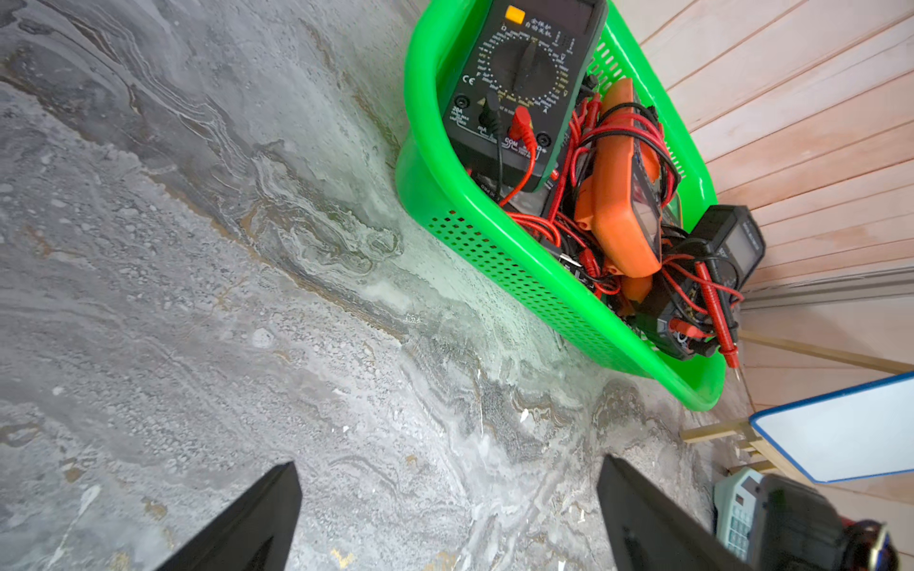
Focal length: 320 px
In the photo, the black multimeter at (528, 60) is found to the right of the gripper.
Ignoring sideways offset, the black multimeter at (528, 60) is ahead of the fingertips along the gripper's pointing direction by 18.2 cm.
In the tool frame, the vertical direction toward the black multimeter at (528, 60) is up.
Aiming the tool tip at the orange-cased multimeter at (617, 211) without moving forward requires 11.7 cm right and 3.5 cm up.
